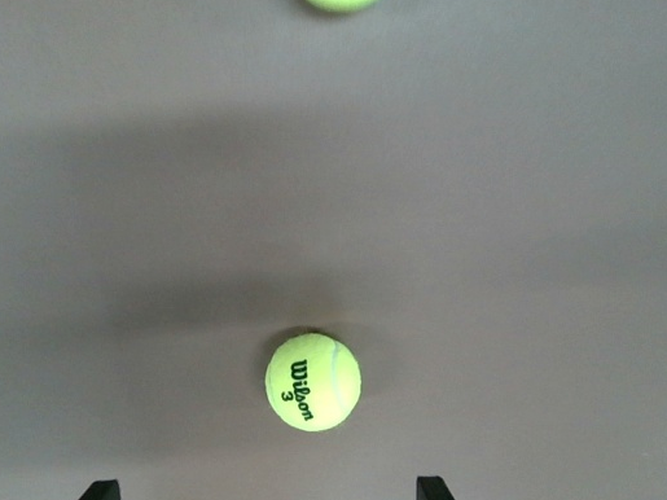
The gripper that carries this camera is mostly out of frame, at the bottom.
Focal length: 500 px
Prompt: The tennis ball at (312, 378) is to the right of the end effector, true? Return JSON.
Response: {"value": true}

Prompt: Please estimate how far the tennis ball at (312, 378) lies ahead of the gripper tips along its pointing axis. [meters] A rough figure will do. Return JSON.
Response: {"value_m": 0.16}

